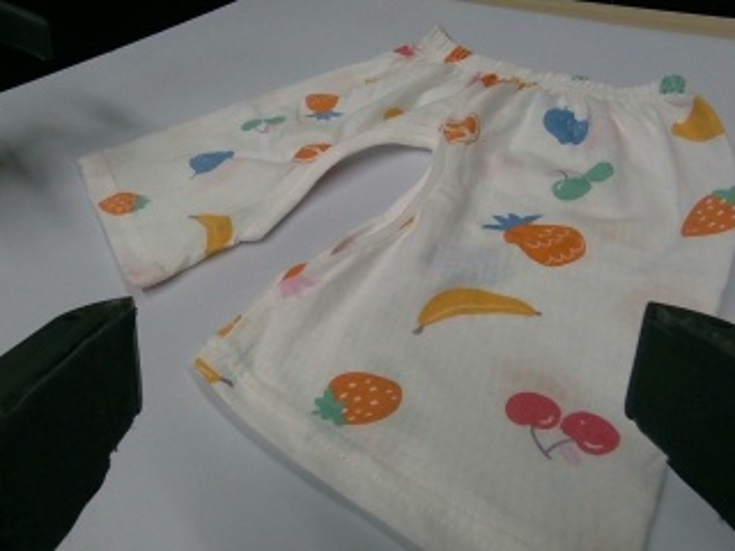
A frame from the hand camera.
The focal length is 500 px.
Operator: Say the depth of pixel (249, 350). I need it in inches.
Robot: 7.7
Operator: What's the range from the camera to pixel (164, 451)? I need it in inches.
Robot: 6.7
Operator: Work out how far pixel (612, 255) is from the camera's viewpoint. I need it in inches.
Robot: 8.4
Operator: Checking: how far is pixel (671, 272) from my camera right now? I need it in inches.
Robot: 8.0
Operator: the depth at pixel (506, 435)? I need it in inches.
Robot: 6.4
